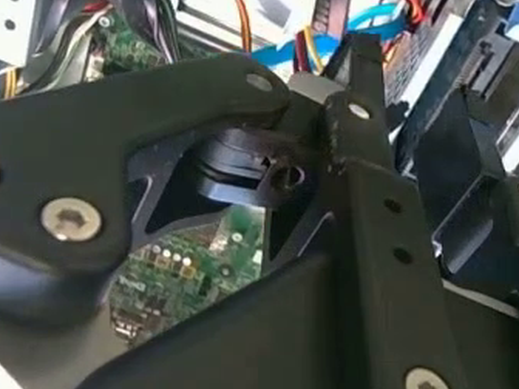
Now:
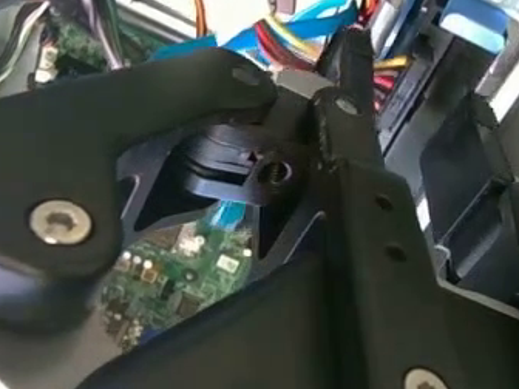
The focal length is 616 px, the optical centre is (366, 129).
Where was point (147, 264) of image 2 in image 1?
[186, 261]
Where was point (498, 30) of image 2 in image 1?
out of view
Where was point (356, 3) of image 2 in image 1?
[404, 13]
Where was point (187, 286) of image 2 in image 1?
[223, 281]
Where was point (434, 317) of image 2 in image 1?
on the gripper
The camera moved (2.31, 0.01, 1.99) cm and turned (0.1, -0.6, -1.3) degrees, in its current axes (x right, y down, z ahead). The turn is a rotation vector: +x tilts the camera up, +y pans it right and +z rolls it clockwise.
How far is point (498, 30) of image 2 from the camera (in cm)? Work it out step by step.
Match in image 1: out of view, so can't triangulate
Depth ≈ 14.9 cm
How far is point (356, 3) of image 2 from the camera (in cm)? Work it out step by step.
Match in image 1: (404, 13)
Lens distortion: small
Corrected for the turn = (404, 13) rotated by (-0.1, 0.6, 1.3) degrees = (413, 15)
Shift in x = 413 - 356 = 57 px
Pixels from centre = 413 - 366 = 47 px
Depth = (focal length × move right - pixels from centre × move ahead) / shift = (616 × 2.31 - 47 × 1.99) / 57 = (1422.96 - 93.53) / 57 = 1329.43 / 57 = 23.3 cm
